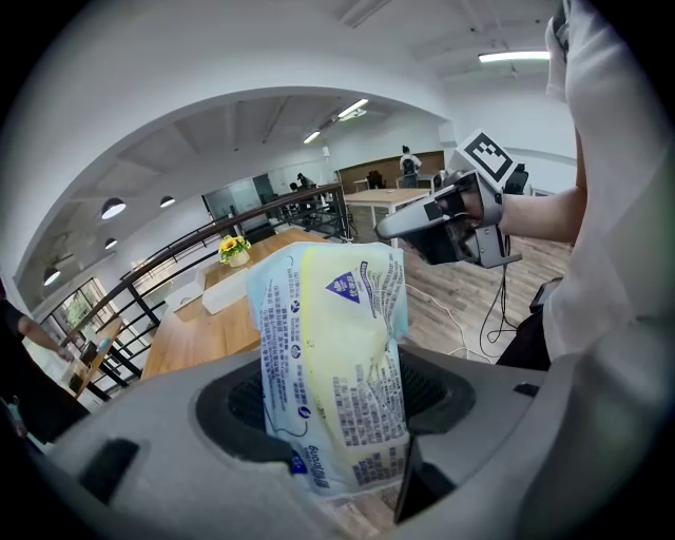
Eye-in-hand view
Q1. Who's closer to the camera, the spot at 284,166 or the spot at 203,308?
A1. That's the spot at 203,308.

Q2. What's the camera depth reading for the spot at 240,155 (feet)? Round it.
A2. Its depth is about 15ft.

Q3. What's the z-distance of the spot at 343,128 from the camera (feet)? Round it.
A3. Close to 16ft.

Q4. distance camera the spot at 272,250
[feet] Round it.
A4. Looks like 3ft.

Q5. How far away from the viewer does the spot at 473,282 sit (feet)? Round it.
A5. It's 4ft away.

Q6. Say how far the spot at 343,128 is from the spot at 203,308. [feet] Round it.
A6. It comes to 23ft.

Q7. quick q: the spot at 460,167 under 0.32ft from the cam? Return a boolean.
A7. false

